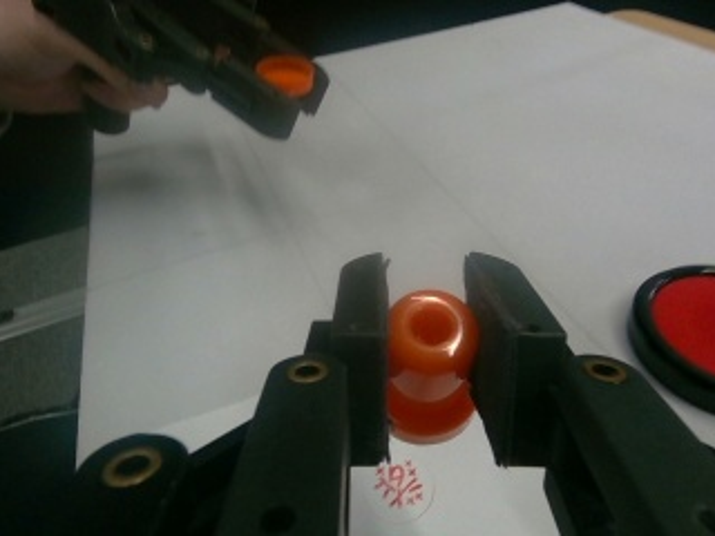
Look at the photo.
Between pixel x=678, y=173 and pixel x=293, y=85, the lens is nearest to pixel x=293, y=85.
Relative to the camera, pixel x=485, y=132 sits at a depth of 0.328 meters.
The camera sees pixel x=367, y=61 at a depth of 0.440 meters.
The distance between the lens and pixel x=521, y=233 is 0.247 meters.
